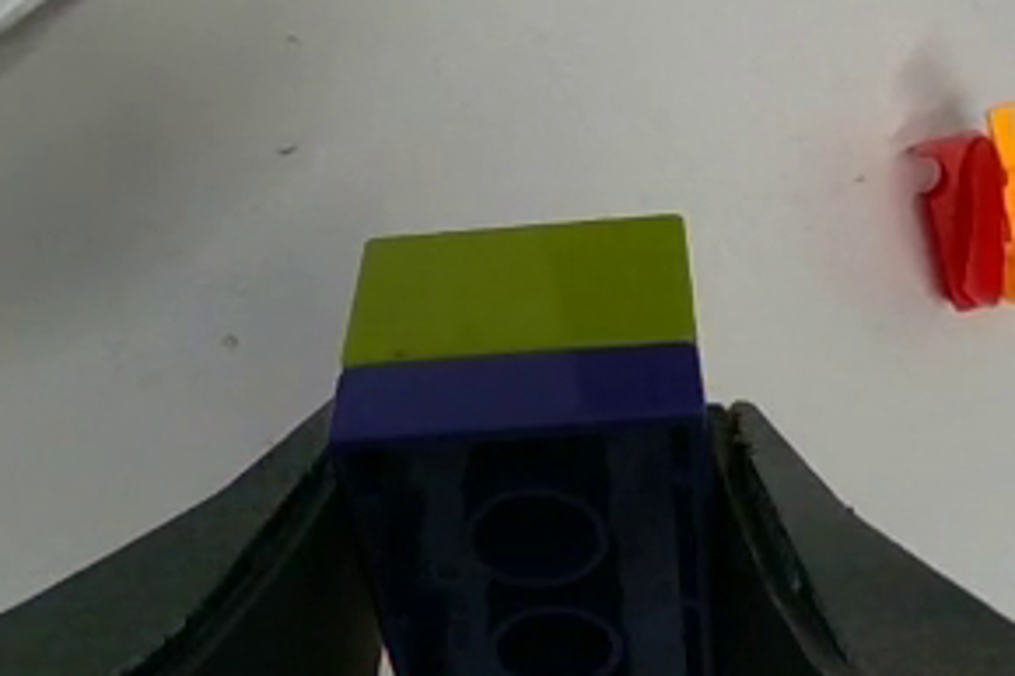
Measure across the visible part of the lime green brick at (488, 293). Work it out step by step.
Physical span: about 3.1 cm
Edge pixels: (354, 303), (692, 278)
Span in the image = sqrt((692 - 354)^2 + (303 - 278)^2) = 339 px
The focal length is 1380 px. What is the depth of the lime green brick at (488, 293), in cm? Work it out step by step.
Depth = focal length * physical span / span in the image = 1380 * 3.1 / 339 = 12.6 cm
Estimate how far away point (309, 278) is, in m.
0.292
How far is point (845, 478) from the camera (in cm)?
38.0
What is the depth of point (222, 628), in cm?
8.4
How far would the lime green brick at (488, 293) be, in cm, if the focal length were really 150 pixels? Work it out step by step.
Depth = focal length * physical span / span in the image = 150 * 3.1 / 339 = 1.4 cm
